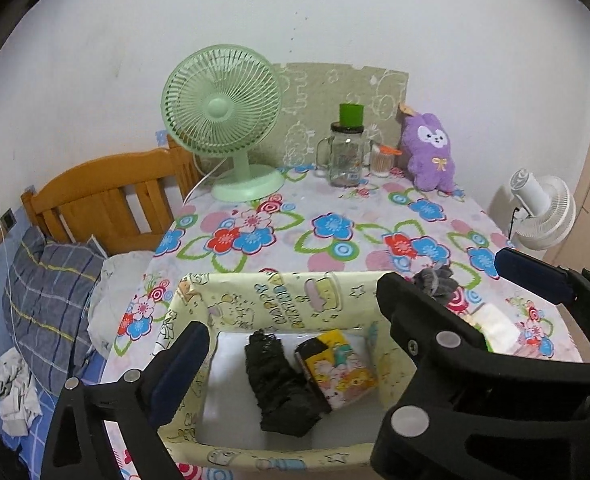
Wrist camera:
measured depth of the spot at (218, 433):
17.4 centimetres
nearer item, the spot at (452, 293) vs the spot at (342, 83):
the spot at (452, 293)
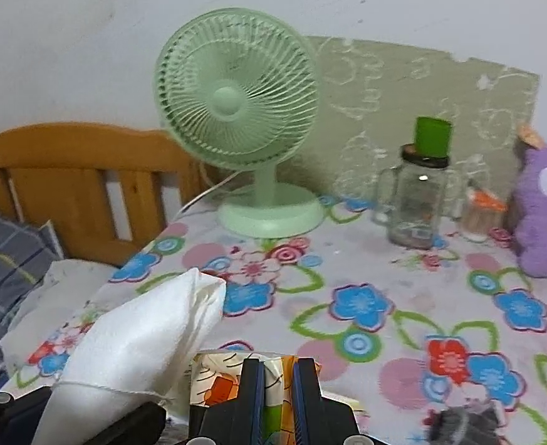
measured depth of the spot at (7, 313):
71.0 centimetres
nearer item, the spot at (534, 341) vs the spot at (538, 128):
the spot at (534, 341)
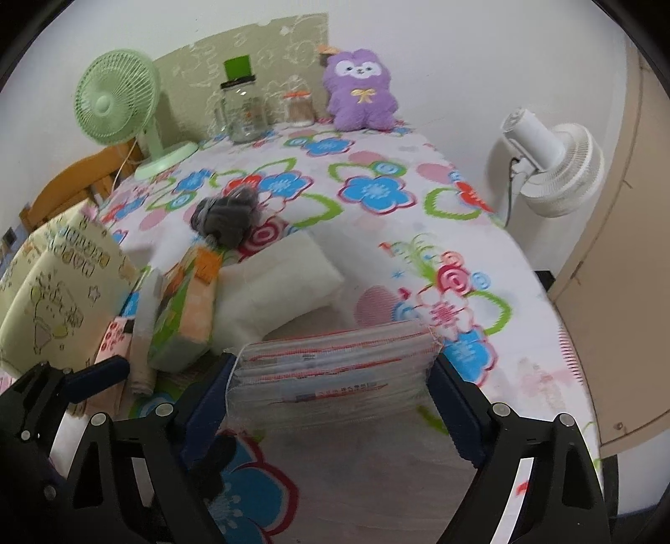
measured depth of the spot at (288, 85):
46.4 centimetres
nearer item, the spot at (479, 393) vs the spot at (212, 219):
the spot at (479, 393)
